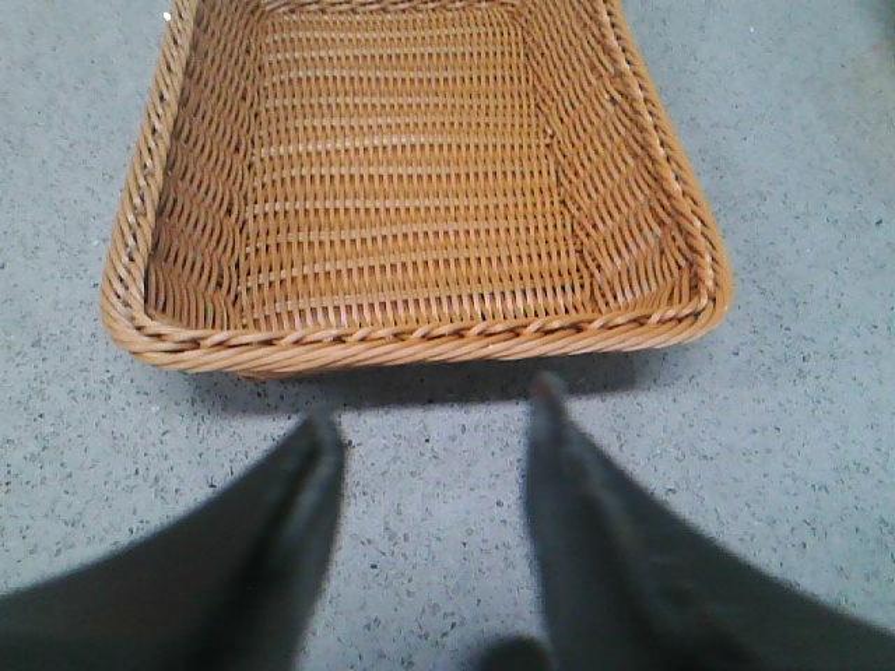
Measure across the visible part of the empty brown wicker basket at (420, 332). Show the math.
Physical span ≈ 24.3 cm
Edge pixels: (123, 188), (698, 188)
Span in the image = 698 − 123 = 575 px
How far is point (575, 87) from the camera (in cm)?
38.5
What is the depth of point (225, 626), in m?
0.067
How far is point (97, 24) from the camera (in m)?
0.467
